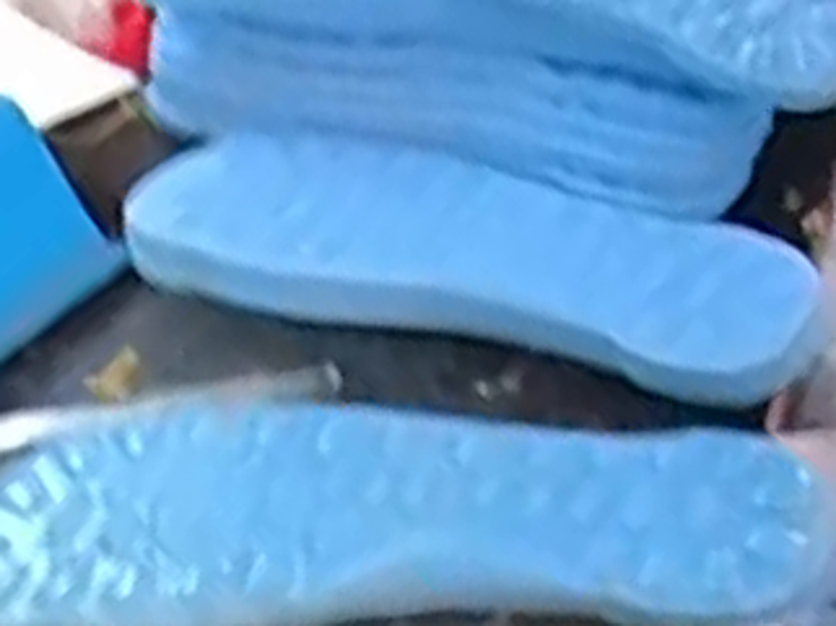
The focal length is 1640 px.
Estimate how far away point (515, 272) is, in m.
0.555
